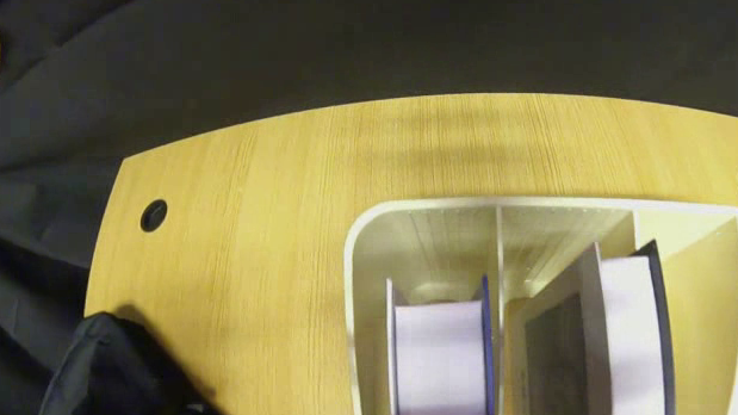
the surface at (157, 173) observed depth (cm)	57.2
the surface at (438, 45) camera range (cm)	36.7
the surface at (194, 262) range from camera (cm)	46.5
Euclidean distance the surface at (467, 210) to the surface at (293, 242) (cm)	27.4
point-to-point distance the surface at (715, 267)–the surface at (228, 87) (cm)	52.7
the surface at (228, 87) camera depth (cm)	43.7
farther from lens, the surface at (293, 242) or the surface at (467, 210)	surface at (293, 242)
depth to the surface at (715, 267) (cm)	17.6
